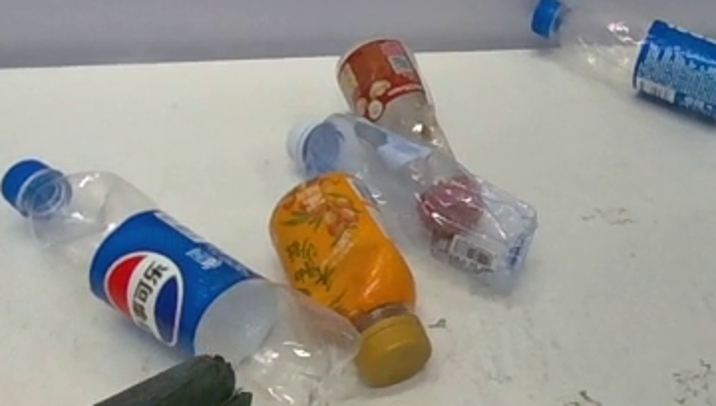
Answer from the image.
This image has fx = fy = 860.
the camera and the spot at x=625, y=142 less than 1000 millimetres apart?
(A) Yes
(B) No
(A) Yes
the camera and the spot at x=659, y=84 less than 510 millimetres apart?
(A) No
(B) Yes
(A) No
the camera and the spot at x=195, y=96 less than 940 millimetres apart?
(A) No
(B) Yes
(B) Yes
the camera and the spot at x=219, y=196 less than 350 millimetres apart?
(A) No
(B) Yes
(A) No
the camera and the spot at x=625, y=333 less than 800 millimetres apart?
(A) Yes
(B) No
(A) Yes
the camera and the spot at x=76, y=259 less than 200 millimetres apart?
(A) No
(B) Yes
(A) No
